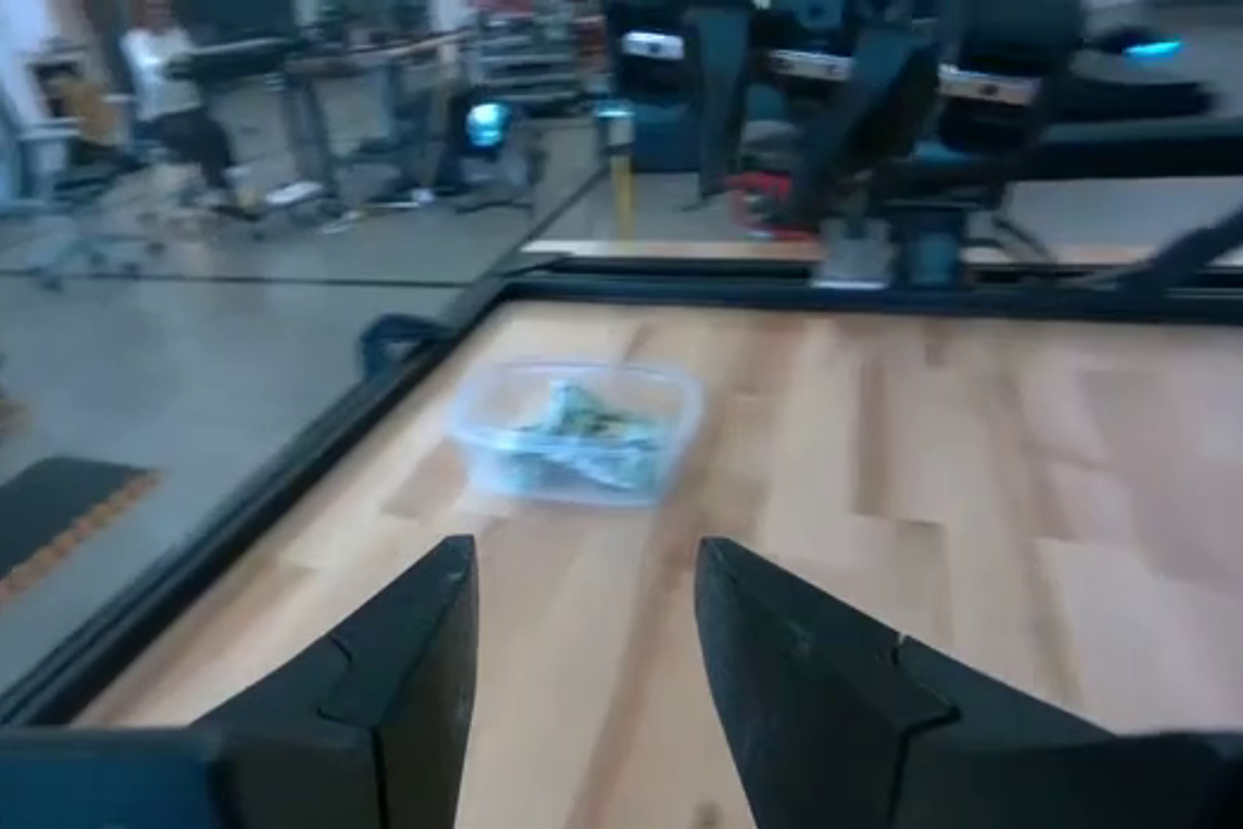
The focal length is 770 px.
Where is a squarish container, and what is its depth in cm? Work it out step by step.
Pixel: (572, 432)
Edges: (450, 425), (692, 439)
Size in pixels = √((692 − 450)² + (439 − 425)²) = 242 px
Actual size ≈ 13.9 cm
Depth = focal length × actual size ÷ size in pixels = 770 × 13.9 ÷ 242 = 44.2 cm
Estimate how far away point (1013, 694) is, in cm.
6.4
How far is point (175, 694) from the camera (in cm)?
35.5
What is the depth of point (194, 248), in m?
4.213
